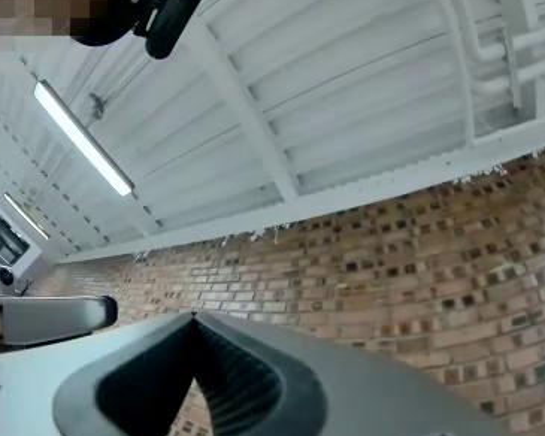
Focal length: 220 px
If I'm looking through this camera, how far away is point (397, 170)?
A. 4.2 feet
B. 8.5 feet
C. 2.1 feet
A
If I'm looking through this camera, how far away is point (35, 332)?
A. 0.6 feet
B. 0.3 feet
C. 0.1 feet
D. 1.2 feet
B
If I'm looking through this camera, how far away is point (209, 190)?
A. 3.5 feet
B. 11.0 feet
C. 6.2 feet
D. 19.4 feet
C
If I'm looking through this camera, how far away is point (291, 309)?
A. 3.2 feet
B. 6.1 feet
A
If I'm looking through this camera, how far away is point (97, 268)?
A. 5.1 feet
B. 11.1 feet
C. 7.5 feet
C
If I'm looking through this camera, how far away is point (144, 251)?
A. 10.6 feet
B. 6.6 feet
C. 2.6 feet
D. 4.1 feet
B
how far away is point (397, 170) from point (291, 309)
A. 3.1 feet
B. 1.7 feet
A
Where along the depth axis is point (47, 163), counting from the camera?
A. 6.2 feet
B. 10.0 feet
A
